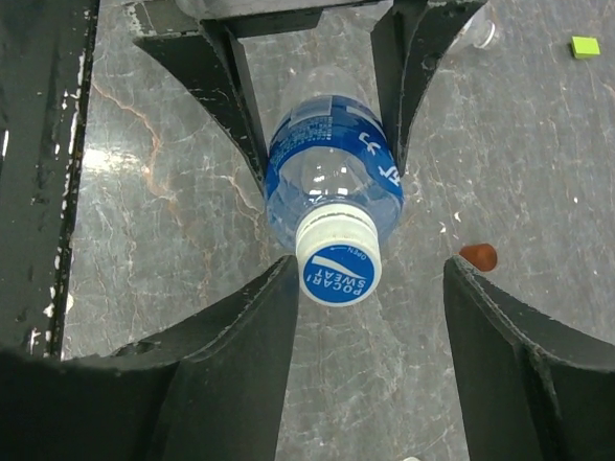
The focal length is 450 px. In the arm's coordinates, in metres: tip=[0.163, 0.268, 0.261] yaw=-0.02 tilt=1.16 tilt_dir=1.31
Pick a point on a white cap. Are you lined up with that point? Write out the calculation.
White cap: pixel (338, 238)
Going straight down, the gripper lands at: (363, 263)
Gap right in the image ≈ -0.009 m
Gap up in the image ≈ 0.008 m
Image right, in the arm's axes = (cos(yaw), sin(yaw)) = (cos(-0.02), sin(-0.02)) = (1.000, -0.020)
Image up, in the arm's axes = (-sin(yaw), cos(yaw)) = (0.020, 1.000)
Move = gap right * image right + gap up * image up = -0.009 * (1.000, -0.020) + 0.008 * (0.020, 1.000) = (-0.009, 0.008) m
Target = tip + move = (0.163, 0.268) + (-0.009, 0.008) = (0.154, 0.276) m
Distance to move = sqrt((-0.009)^2 + 0.008^2) = 0.012 m
Lined up (within 0.02 m)? 0.012 < 0.02, so yes
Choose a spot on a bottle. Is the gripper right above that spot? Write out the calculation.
Bottle: pixel (335, 197)
Going straight down, the gripper lands at: (363, 263)
Gap right in the image ≈ 0.000 m
Gap up in the image ≈ 0.028 m
Image right, in the arm's axes = (cos(yaw), sin(yaw)) = (cos(-0.02), sin(-0.02)) = (1.000, -0.020)
Image up, in the arm's axes = (-sin(yaw), cos(yaw)) = (0.020, 1.000)
Move = gap right * image right + gap up * image up = 0.000 * (1.000, -0.020) + 0.028 * (0.020, 1.000) = (0.001, 0.028) m
Target = tip + move = (0.163, 0.268) + (0.001, 0.028) = (0.164, 0.296) m
Distance to move = sqrt(0.001^2 + 0.028^2) = 0.028 m
Lined up (within 0.02 m)? 0.028 >= 0.02, so no
